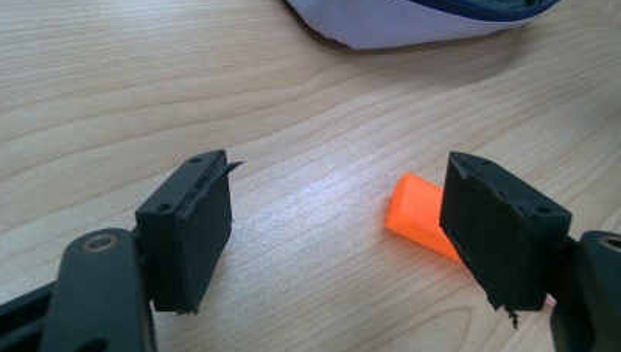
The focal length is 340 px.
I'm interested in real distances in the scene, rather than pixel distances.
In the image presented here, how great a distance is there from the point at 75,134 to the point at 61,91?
0.022m

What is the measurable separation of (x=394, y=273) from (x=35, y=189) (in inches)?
4.90

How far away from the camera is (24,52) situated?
0.132 meters

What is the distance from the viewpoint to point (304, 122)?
5.97 inches

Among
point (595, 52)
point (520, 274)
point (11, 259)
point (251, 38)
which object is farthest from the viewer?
point (595, 52)

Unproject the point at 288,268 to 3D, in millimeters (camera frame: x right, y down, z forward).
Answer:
(-7, 32, 115)

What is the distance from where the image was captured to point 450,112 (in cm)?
18.3

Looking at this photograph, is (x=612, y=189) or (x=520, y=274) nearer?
(x=520, y=274)

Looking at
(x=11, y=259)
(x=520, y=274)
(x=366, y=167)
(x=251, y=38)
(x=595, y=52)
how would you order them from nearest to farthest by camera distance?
(x=520, y=274) < (x=11, y=259) < (x=366, y=167) < (x=251, y=38) < (x=595, y=52)

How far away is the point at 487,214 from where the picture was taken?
8.0 cm

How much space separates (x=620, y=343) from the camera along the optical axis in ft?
0.155

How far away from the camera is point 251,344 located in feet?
0.329

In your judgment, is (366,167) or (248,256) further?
(366,167)

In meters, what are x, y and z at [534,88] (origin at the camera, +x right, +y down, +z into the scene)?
(0.149, -0.059, 0.221)

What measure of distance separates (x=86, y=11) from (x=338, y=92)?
120 millimetres

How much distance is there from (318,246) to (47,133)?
10.3 cm

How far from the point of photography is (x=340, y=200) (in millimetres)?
135

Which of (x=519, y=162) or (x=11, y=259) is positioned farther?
(x=519, y=162)

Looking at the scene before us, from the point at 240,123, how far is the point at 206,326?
0.258 ft

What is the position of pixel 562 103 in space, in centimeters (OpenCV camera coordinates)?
(16.8, -4.8, 22.1)

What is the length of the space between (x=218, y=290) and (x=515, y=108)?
19.8 centimetres

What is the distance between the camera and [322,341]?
0.347 feet

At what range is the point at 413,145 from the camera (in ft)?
0.532
